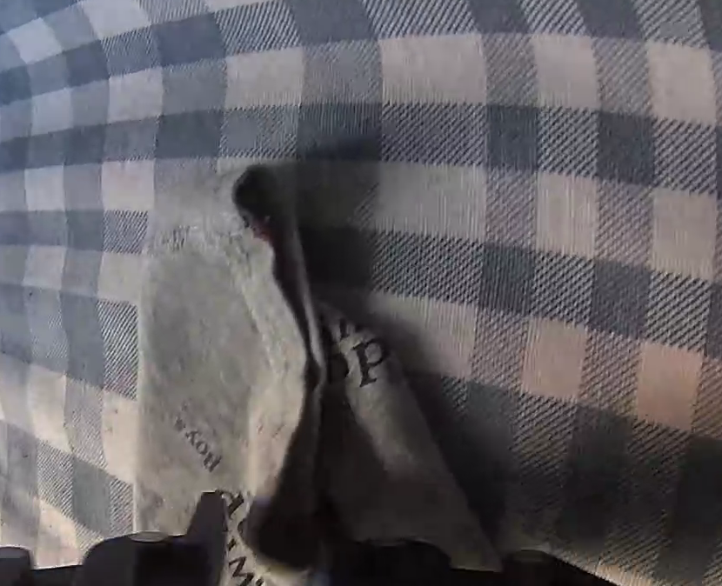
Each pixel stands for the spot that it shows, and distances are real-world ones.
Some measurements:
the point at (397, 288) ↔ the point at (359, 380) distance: 3 cm
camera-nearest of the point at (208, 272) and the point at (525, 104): The point at (525, 104)
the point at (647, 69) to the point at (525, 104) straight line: 3 cm
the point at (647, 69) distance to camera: 12 cm
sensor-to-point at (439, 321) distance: 15 cm
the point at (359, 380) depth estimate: 14 cm
